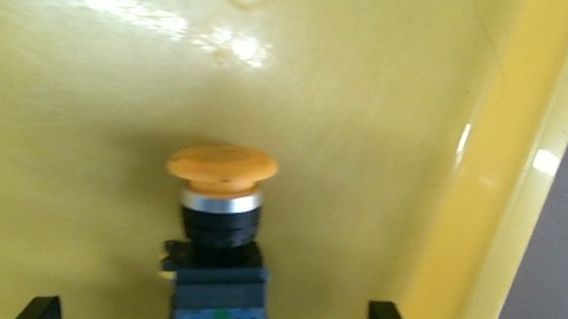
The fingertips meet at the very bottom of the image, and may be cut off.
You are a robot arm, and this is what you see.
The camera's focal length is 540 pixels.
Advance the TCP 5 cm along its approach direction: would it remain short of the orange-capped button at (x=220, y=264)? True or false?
false
